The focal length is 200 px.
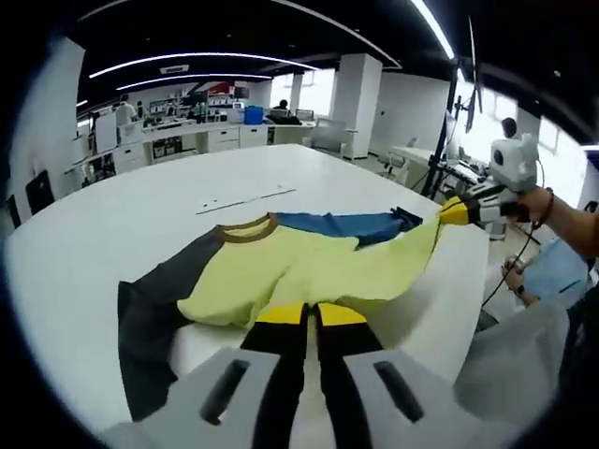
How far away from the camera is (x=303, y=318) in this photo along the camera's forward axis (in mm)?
98

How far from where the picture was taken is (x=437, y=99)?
10.286 feet

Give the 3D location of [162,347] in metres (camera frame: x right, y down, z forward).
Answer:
(-0.167, 0.146, 0.143)

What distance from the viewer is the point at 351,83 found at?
3.56 meters

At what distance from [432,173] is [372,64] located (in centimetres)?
412.9

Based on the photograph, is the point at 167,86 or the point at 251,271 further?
the point at 167,86

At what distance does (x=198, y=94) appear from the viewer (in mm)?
4160

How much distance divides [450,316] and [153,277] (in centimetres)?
49.6

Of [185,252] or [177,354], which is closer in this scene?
[177,354]

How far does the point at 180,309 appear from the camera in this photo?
0.20 metres

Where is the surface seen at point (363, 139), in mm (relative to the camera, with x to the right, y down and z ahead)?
(1308, -1892, 4253)

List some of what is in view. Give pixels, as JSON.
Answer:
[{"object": "garment", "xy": [280, 271]}, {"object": "smooth white table", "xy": [122, 201]}]

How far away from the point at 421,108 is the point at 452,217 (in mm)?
4886

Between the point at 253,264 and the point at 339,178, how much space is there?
0.53m

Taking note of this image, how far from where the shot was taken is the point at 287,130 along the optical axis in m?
3.30

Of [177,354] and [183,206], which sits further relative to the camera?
[183,206]

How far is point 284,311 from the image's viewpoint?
0.348 feet

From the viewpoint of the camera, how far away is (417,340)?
0.683 feet
